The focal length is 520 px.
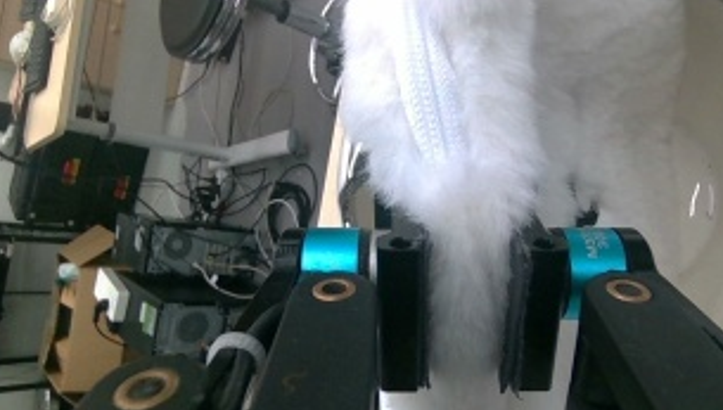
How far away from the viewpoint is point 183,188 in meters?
2.096

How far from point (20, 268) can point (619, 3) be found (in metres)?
3.083

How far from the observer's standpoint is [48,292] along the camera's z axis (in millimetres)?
2753

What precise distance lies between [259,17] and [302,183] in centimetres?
72.6

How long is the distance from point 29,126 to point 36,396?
7.329 feet

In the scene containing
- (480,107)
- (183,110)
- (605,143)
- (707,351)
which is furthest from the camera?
(183,110)

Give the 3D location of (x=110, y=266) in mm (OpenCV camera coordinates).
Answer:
(-755, 187, 1622)

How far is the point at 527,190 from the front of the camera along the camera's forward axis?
9.0cm

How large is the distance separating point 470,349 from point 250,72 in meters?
1.906

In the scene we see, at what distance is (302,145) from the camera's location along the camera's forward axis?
1.567 metres

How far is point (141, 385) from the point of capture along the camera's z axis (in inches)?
2.49

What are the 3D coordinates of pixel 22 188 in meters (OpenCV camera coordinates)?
(-1.444, -0.071, 2.323)

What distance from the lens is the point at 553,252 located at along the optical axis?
3.20 inches

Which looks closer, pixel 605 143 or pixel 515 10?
pixel 515 10

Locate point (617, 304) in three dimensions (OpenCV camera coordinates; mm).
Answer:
(36, 14, 69)

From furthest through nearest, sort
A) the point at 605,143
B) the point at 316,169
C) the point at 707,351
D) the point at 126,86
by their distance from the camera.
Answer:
the point at 126,86 > the point at 316,169 > the point at 605,143 > the point at 707,351

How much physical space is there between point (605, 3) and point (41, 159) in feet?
8.525

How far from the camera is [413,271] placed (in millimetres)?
85

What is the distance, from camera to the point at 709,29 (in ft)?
0.381

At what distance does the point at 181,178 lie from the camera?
211.0cm

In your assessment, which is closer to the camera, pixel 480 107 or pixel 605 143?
pixel 480 107
